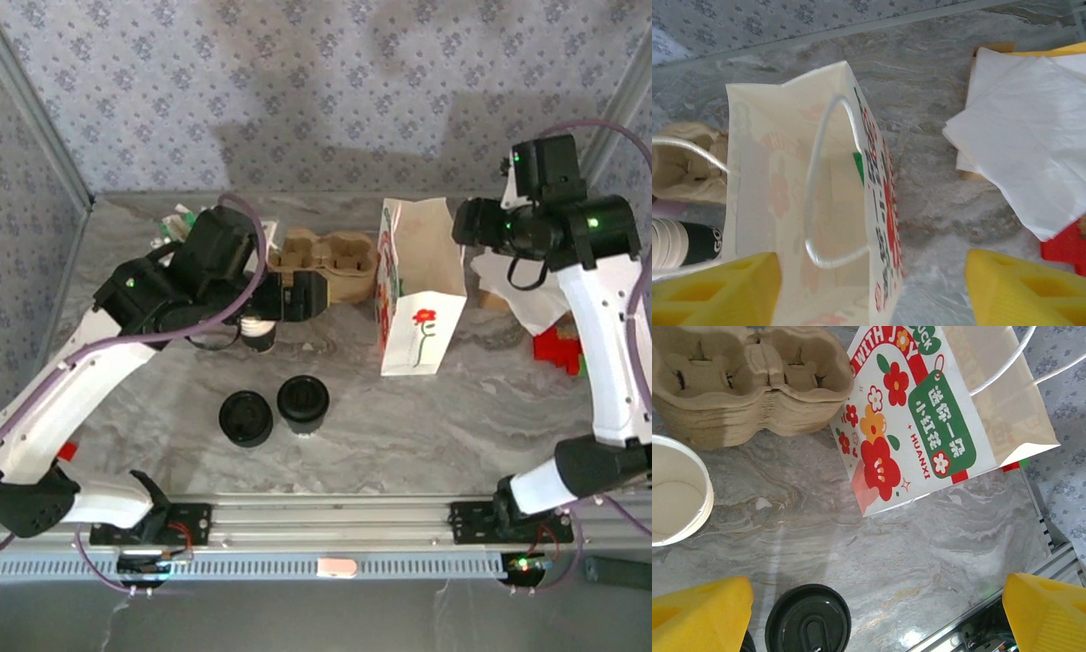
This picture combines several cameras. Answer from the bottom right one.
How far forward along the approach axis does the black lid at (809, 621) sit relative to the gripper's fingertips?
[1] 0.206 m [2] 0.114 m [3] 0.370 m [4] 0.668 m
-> [2]
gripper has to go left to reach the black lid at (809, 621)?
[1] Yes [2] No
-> [1]
